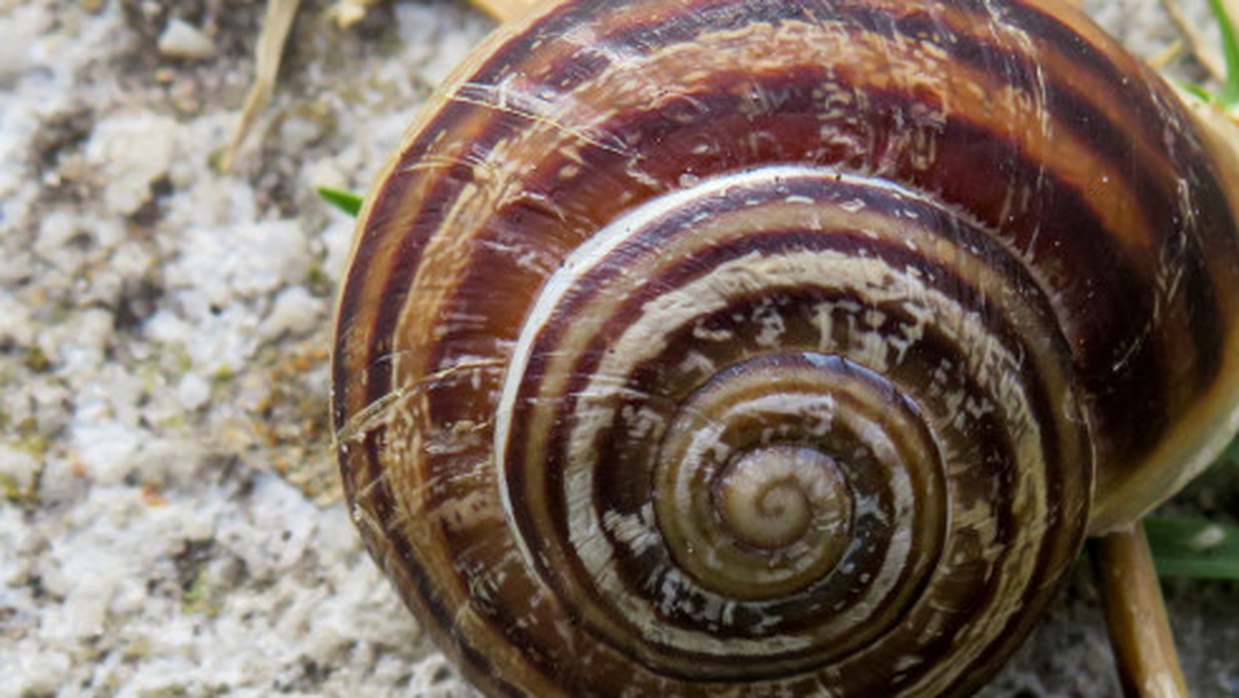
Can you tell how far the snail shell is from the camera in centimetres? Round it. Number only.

7

